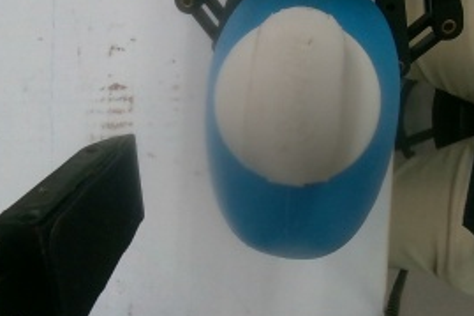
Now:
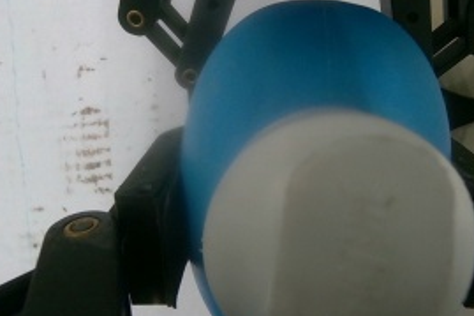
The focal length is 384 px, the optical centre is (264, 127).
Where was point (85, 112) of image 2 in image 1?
[113, 87]
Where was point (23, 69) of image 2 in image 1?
[61, 46]
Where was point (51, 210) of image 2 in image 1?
hidden
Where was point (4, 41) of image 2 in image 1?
[46, 19]
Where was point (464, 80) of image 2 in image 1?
out of view
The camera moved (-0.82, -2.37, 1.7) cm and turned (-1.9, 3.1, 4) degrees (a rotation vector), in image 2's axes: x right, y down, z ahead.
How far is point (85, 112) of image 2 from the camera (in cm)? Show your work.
Match in image 1: (113, 87)
Lens distortion: small
With the camera's turn undone = (113, 87) rotated by (1.9, -3.1, -4) degrees = (85, 85)
Parallax in y = 85 - 112 = -27 px
Pixels from centre = 85 - 127 = -42 px
Depth = (focal length * move down - pixels from centre * move ahead) / parallax = (384 * (-2.37) - (-42) * 1.7) / (-27) = (-910.08 - (-71.4)) / (-27) = -838.68 / (-27) = 31.1 cm
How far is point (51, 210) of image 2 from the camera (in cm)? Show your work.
Match in image 1: hidden, so can't triangulate
Depth by eye ≈ 32.0 cm
